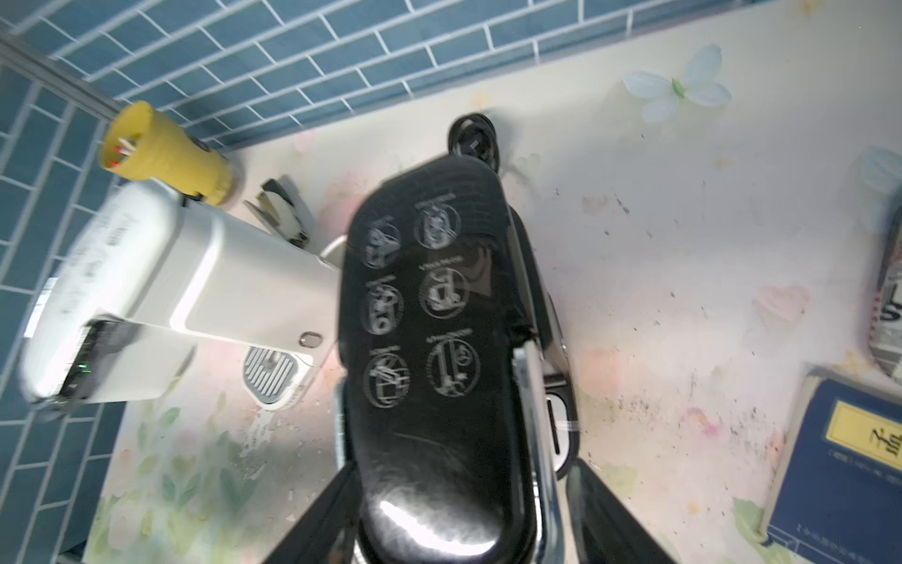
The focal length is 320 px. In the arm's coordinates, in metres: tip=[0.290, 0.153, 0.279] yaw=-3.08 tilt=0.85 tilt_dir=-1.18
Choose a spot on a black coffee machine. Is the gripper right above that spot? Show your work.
Black coffee machine: pixel (428, 318)
Going straight down, the gripper lands at: (480, 462)
Gap right in the picture ≈ -0.021 m
Gap up in the picture ≈ 0.051 m
Picture right, in the arm's axes = (cos(yaw), sin(yaw)) = (cos(-3.08), sin(-3.08)) = (-0.998, -0.062)
Picture up, in the arm's axes = (-sin(yaw), cos(yaw)) = (0.062, -0.998)
Move = gap right × picture right + gap up × picture up = -0.021 × (-0.998, -0.062) + 0.051 × (0.062, -0.998) = (0.024, -0.050) m
New position = tip + move = (0.290, 0.153) + (0.024, -0.050) = (0.314, 0.103) m
Distance to move = √(0.024² + (-0.050)²) = 0.055 m
Lined up (within 0.02 m)? 0.055 ≥ 0.02, so no
